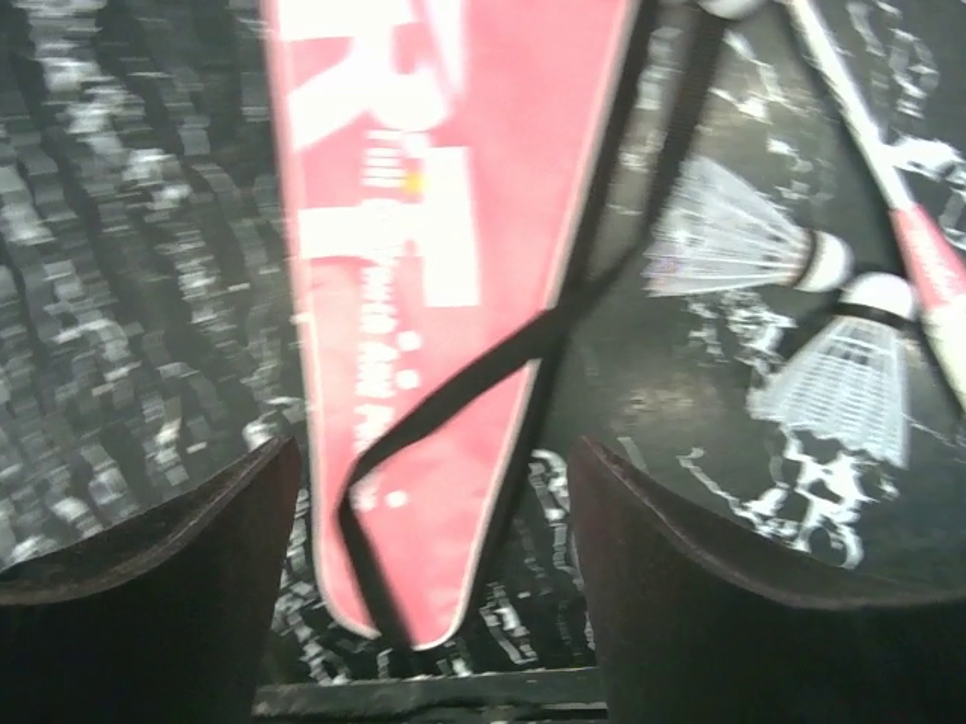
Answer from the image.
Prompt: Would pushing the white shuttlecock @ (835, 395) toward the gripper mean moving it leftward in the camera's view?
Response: yes

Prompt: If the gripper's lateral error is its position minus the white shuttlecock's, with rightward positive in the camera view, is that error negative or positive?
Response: negative

